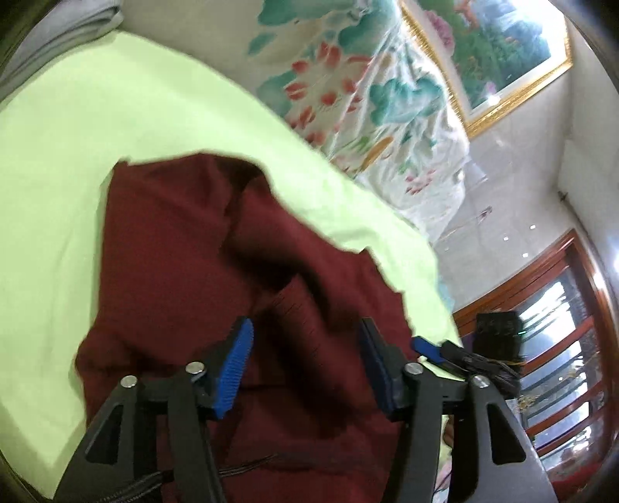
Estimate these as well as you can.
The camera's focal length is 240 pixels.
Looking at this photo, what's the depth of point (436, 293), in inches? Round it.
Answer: 30 inches.
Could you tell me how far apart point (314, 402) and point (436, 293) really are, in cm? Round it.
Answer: 75 centimeters.
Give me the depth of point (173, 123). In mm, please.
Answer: 207 millimeters.
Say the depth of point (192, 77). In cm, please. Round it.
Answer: 24 centimeters.
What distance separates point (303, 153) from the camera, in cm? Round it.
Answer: 43 centimeters.
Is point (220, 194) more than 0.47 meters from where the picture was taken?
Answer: Nope.
